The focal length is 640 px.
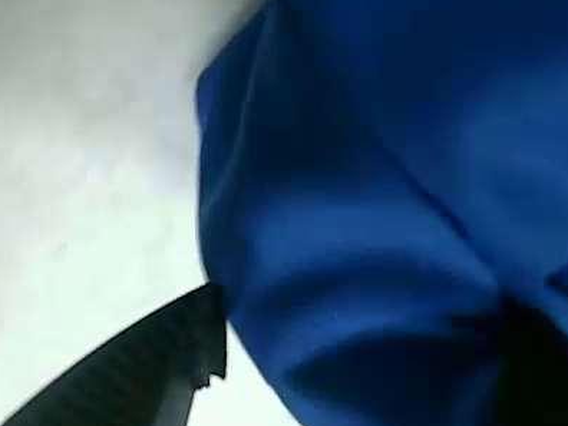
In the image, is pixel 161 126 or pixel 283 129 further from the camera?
pixel 161 126

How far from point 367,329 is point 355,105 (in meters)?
0.04

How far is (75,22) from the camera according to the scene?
139 mm

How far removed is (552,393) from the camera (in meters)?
0.10

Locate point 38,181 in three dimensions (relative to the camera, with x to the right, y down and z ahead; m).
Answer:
(-0.062, -0.008, 0.160)

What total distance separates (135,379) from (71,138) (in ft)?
0.24

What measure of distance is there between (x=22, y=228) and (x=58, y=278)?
17 millimetres

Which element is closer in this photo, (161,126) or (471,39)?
(471,39)

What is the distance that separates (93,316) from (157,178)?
5.0cm

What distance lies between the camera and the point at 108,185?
0.16 meters

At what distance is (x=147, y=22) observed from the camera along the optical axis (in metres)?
0.14

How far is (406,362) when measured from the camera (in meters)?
0.11

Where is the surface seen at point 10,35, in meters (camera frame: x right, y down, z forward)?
(-0.061, -0.039, 0.142)

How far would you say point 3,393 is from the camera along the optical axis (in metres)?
0.20

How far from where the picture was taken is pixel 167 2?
134 mm

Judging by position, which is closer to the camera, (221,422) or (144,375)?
(144,375)

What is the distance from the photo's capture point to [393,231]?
0.378 ft

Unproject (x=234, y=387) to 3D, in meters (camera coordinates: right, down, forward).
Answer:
(-0.014, 0.050, 0.185)

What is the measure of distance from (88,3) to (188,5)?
0.02m

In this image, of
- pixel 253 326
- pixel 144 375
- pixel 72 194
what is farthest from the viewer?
pixel 72 194

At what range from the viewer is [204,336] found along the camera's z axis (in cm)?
12.3

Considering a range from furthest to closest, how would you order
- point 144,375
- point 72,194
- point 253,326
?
point 72,194, point 253,326, point 144,375
